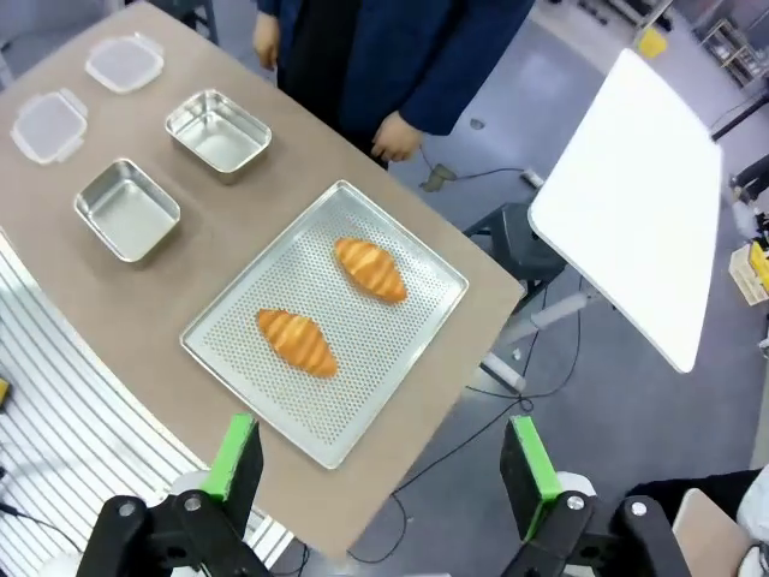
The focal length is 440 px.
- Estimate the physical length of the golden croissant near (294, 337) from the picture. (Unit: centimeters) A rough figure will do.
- 14 cm
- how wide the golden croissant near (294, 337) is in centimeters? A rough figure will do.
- 7 cm
